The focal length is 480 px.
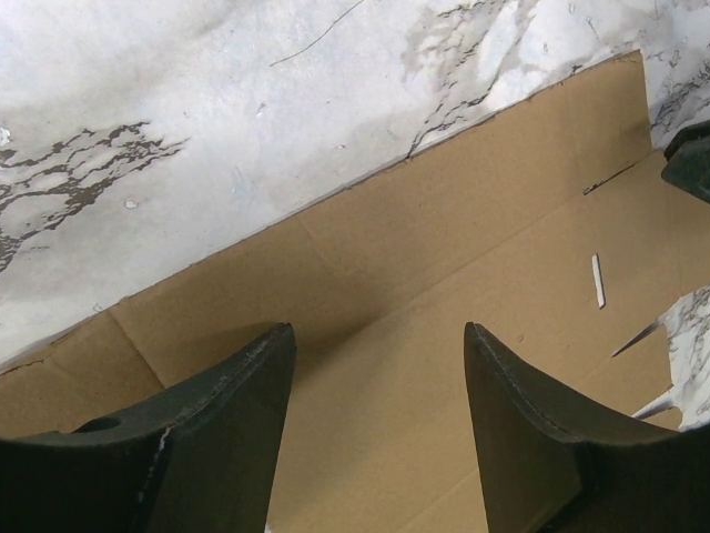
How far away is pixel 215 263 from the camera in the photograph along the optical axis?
0.466ft

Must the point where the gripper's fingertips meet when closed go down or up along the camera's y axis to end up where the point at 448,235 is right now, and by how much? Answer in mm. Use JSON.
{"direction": "up", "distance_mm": 32}

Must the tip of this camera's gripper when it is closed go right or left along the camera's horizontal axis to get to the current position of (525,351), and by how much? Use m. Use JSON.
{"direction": "right", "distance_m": 0.067}

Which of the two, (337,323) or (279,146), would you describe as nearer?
(279,146)

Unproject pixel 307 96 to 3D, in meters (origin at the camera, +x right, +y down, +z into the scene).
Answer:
(-0.013, -0.049, 0.141)

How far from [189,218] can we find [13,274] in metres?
0.042

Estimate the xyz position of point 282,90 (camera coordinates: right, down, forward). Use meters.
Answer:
(-0.020, -0.049, 0.138)

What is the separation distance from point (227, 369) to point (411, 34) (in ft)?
0.372

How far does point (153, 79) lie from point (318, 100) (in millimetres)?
44

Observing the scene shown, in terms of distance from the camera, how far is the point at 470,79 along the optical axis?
16.2 centimetres

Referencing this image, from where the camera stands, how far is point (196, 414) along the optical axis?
0.082m

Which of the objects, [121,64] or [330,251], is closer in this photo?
[121,64]

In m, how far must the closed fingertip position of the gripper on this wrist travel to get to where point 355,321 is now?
0.017

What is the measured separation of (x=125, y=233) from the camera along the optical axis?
131 mm

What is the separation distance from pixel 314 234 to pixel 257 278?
0.022 m

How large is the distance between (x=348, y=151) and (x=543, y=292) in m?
0.107

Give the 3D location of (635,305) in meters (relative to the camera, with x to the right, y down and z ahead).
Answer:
(0.142, 0.020, 0.230)

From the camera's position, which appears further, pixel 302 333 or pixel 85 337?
pixel 302 333

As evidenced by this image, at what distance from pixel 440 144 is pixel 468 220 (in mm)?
30

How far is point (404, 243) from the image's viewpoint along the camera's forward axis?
0.543 feet

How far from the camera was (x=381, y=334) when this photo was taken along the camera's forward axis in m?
0.170

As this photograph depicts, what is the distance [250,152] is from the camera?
139 mm

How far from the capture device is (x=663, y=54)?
0.199 meters

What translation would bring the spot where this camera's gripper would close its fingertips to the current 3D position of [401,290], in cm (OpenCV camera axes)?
(0.9, -1.2, 2.0)

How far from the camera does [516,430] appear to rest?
0.081m

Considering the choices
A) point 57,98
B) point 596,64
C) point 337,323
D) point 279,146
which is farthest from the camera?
point 596,64

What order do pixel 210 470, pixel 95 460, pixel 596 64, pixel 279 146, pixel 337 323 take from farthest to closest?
1. pixel 596 64
2. pixel 337 323
3. pixel 279 146
4. pixel 210 470
5. pixel 95 460
